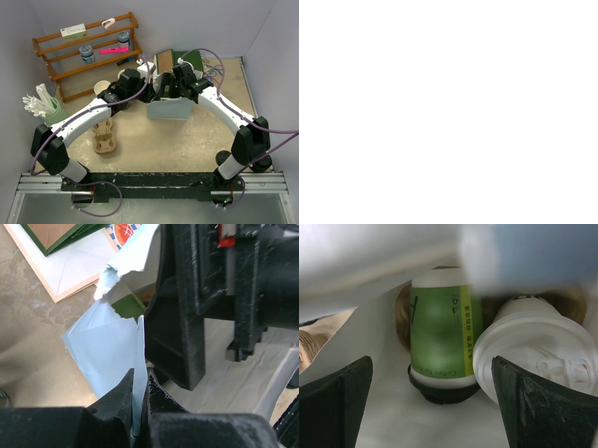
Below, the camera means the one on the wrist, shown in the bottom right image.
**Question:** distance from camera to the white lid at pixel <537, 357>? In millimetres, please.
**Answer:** 158

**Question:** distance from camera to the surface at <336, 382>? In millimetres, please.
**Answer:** 91

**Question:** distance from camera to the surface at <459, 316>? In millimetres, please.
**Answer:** 178

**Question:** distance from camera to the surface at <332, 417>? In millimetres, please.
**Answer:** 86

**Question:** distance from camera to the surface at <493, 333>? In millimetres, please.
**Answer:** 164

